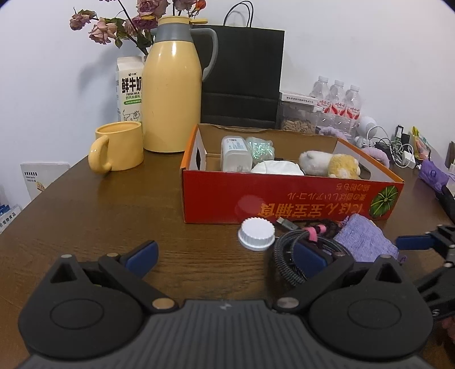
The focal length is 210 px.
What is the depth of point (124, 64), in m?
0.433
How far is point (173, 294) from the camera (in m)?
0.164
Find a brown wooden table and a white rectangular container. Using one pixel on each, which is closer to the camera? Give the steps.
Brown wooden table: pixel (93, 215), depth ≈ 24.5 cm
White rectangular container: pixel (235, 153), depth ≈ 29.5 cm
Comparison: 24.5 < 29.5
Closer: brown wooden table
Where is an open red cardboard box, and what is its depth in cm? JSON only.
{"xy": [284, 198], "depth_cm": 23.6}
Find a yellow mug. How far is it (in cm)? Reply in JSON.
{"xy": [118, 147], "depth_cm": 34.2}
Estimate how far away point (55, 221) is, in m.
0.222
